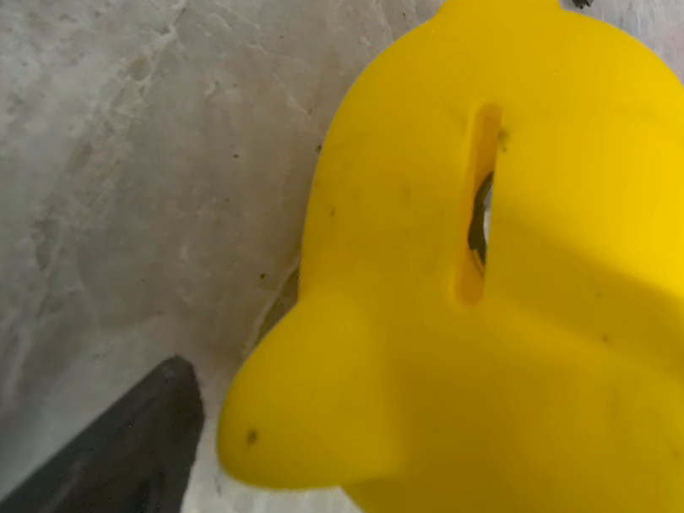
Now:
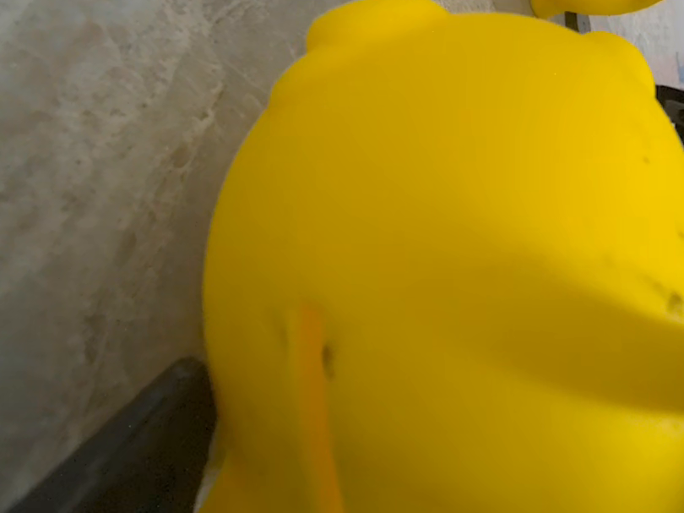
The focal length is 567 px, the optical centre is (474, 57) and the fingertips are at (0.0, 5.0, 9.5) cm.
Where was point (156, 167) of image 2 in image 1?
[112, 78]
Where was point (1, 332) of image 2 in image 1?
out of view
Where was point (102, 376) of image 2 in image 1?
[56, 282]
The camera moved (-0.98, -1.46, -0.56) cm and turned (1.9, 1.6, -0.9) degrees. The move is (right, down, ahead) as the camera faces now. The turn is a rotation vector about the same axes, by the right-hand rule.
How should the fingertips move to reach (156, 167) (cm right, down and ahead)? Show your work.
Match in image 1: (112, 78)
Lens distortion: small, but non-square pixels can throw off triangulation
Depth ≈ 11.5 cm
Right of the camera = (x − centre x) × depth ÷ focal length = (156 − 474) × 11.5 ÷ 567 = -6.4 cm
Down from the camera = (y − centre y) × depth ÷ focal length = (167 − 57) × 11.5 ÷ 567 = 2.2 cm
From the fingertips = (right, down, depth) − fingertips = (-6.4, 2.2, 11.5) − (0.0, 5.0, 9.5) = (-6.4, -2.8, 2.0) cm
Between the fingers? no
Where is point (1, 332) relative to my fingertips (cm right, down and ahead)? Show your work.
Match in image 1: out of view, so can't triangulate
Depth ≈ 8.9 cm
Right of the camera ≈ -7.4 cm
Down from the camera ≈ 4.0 cm
From the fingertips = (right, down, depth) − fingertips = (-7.4, 4.0, 8.9) − (0.0, 5.0, 9.5) = (-7.4, -1.0, -0.6) cm
Between the fingers? no
